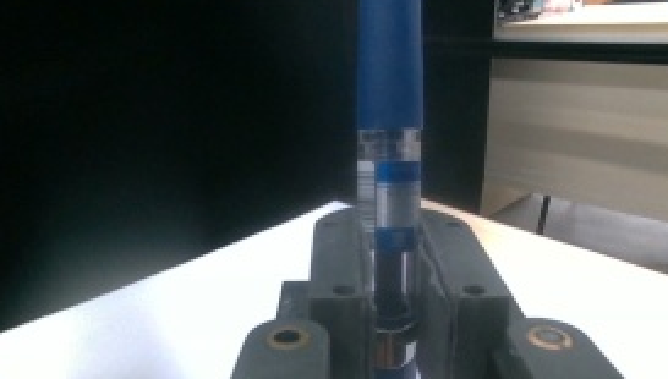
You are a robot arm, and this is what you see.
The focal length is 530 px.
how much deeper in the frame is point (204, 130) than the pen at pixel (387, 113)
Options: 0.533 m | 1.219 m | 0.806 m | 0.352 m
0.806 m
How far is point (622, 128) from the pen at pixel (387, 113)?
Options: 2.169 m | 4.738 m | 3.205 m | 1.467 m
1.467 m
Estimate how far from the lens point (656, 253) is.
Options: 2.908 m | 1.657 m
1.657 m
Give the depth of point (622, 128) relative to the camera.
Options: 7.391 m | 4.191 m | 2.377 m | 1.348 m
1.348 m
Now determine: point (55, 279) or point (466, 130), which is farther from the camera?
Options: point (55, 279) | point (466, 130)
point (466, 130)
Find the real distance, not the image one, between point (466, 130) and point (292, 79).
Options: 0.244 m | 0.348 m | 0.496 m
0.496 m
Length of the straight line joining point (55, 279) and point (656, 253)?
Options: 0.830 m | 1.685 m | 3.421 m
1.685 m
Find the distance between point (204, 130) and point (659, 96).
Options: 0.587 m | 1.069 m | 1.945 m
1.069 m
